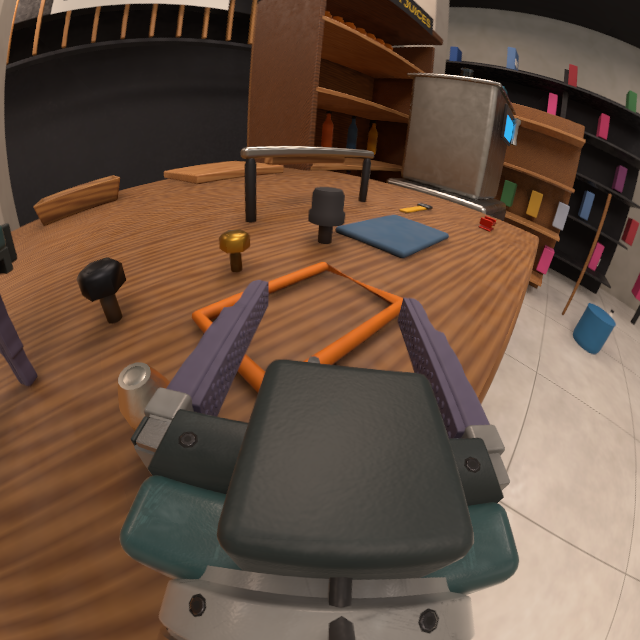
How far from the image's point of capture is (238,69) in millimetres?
3713

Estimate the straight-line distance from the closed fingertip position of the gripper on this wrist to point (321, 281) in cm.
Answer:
18.5

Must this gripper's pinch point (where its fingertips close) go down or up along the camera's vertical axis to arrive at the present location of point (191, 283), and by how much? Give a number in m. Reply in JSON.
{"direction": "up", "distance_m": 0.035}

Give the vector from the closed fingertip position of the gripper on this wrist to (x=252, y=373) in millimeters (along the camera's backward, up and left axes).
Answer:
(-31, -50, 59)

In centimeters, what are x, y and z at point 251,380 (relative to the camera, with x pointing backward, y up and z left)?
(-19.8, -4.4, 5.0)

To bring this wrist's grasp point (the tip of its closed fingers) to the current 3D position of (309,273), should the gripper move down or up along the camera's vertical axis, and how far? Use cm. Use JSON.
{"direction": "up", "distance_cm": 4.6}

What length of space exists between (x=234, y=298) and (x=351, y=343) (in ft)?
0.422

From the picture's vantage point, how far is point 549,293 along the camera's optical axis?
8.001 ft

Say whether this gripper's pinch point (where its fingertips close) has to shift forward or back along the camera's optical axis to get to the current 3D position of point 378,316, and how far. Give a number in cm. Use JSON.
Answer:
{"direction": "forward", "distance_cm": 10.1}

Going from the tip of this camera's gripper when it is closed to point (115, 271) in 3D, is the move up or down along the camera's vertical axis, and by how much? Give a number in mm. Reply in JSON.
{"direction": "up", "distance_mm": 37}

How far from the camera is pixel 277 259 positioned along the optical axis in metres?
0.394

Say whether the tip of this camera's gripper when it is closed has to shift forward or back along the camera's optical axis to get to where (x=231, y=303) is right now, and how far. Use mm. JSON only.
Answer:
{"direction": "forward", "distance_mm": 108}

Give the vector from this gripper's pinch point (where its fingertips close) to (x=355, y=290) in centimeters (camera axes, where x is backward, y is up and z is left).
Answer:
(-16.9, 2.5, -3.4)

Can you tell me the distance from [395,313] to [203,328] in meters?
0.191

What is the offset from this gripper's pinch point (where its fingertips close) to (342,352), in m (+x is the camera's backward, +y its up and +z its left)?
(-0.064, -0.038, -0.010)

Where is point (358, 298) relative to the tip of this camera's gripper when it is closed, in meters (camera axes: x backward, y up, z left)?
(-0.155, 0.014, -0.036)

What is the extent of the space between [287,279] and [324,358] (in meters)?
0.134

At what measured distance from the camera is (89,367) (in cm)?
19.8

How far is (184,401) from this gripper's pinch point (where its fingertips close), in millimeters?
112

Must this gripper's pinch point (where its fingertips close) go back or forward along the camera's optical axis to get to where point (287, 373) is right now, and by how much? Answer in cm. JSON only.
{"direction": "back", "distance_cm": 12.1}
